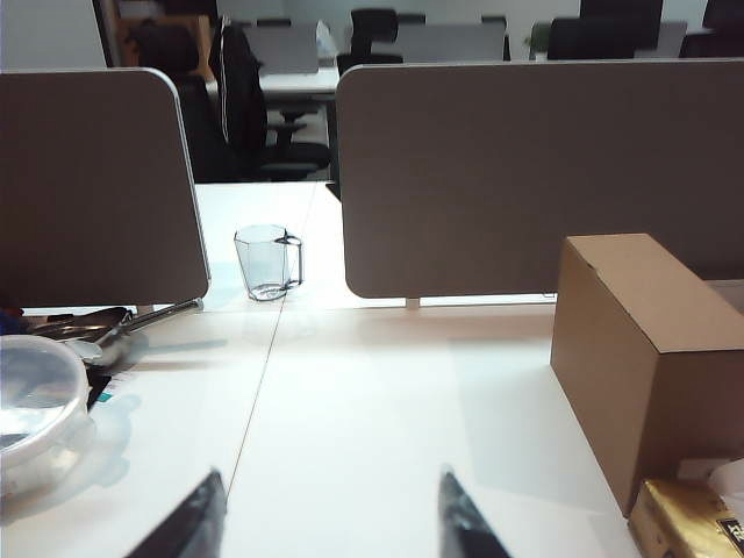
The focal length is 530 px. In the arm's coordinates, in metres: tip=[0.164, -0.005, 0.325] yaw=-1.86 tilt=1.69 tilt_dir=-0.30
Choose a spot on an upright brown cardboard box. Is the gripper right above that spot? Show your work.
Upright brown cardboard box: pixel (642, 349)
Going straight down, the gripper lands: below the image
Gap right in the image ≈ 0.205 m
Gap up in the image ≈ 0.294 m
Image right, in the arm's axes = (cos(yaw), sin(yaw)) = (cos(-1.86), sin(-1.86)) = (-0.285, -0.958)
Image up, in the arm's axes = (-sin(yaw), cos(yaw)) = (0.958, -0.285)
Move = gap right · image right + gap up · image up = 0.205 · (-0.285, -0.958) + 0.294 · (0.958, -0.285) = (0.223, -0.280) m
New position = tip + move = (0.164, -0.005) + (0.223, -0.280) = (0.387, -0.285) m
Length of the move = √(0.223² + (-0.280)²) = 0.358 m
Lined up (within 0.02 m)? 0.358 ≥ 0.02, so no
